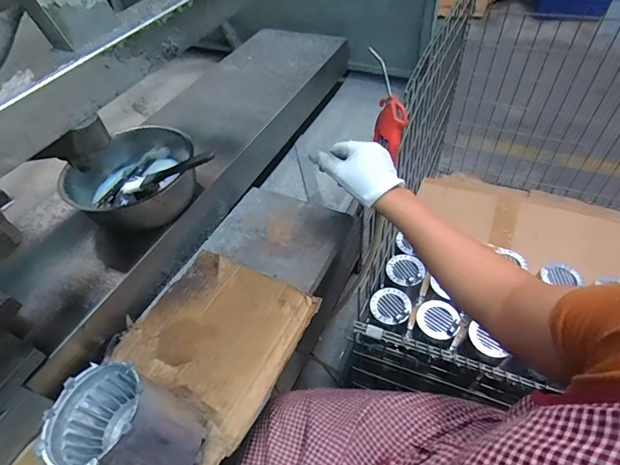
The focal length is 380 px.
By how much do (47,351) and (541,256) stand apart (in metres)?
1.513

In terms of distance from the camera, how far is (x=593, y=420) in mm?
229

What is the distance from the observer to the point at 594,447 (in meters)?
0.219

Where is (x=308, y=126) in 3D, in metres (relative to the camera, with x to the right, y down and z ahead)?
(-0.004, -0.253, 0.900)

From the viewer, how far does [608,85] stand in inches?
44.20

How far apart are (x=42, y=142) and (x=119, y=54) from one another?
0.101 m

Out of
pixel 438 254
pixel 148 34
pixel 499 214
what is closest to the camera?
pixel 148 34

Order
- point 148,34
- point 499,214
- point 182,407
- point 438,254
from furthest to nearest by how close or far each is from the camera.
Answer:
point 499,214 > point 438,254 > point 182,407 > point 148,34

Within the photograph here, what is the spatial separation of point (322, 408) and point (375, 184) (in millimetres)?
350

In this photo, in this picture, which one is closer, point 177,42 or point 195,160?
point 177,42

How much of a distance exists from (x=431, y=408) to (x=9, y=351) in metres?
0.519

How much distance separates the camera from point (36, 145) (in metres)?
0.292

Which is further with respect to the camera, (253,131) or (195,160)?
(253,131)

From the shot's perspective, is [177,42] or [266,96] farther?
[266,96]

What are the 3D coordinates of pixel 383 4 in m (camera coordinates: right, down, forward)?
(0.175, -0.545, 0.898)

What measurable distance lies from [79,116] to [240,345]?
310mm

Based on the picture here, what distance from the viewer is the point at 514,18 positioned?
83.59 inches

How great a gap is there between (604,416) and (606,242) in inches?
54.01

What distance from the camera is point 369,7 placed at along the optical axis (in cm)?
92.5

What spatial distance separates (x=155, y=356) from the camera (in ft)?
1.583

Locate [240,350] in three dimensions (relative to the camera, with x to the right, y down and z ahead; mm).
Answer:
(-87, 149, 475)

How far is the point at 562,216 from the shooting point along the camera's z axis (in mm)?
1277

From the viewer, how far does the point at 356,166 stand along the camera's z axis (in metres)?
0.507
